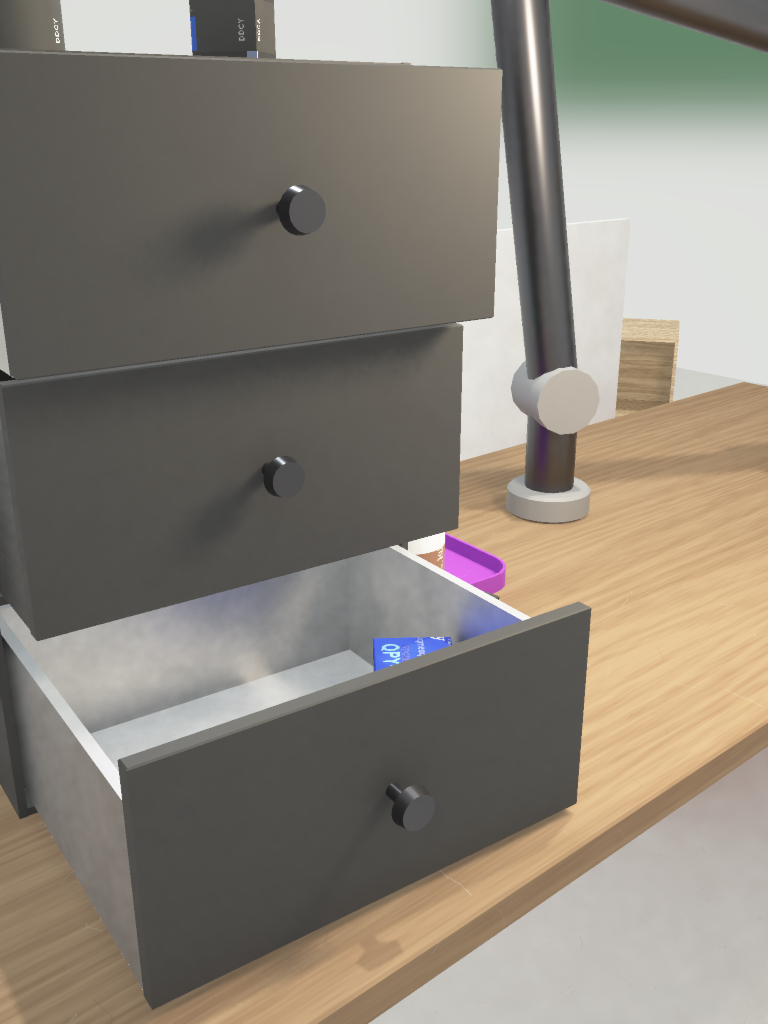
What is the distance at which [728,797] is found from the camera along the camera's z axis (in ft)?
6.858

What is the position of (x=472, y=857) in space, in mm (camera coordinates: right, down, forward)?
(61, 237, 701)

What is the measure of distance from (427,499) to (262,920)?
31.9 cm

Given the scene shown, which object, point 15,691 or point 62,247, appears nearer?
point 62,247

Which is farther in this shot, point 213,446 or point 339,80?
point 213,446

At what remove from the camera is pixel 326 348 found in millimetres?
679

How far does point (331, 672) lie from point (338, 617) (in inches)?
2.06

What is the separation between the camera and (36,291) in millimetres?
530

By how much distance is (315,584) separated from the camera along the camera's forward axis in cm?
91.6

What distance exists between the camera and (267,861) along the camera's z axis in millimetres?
587

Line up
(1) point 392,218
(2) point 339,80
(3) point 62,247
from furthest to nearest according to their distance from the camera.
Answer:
1. (1) point 392,218
2. (2) point 339,80
3. (3) point 62,247

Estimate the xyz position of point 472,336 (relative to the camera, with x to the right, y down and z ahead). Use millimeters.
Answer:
(166, -329, 1918)

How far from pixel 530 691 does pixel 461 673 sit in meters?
0.068

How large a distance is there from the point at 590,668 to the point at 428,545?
0.191m

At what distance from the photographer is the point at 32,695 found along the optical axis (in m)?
0.673

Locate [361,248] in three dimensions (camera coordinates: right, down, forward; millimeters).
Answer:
(-14, -163, 634)

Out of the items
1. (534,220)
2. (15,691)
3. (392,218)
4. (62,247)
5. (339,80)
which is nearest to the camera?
(62,247)

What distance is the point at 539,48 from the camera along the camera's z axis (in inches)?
43.38

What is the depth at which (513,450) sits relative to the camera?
5.195 ft

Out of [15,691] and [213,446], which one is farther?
[15,691]

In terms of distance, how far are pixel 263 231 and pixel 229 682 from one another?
1.438 feet

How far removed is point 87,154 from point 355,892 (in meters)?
0.456

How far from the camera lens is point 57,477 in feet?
1.968
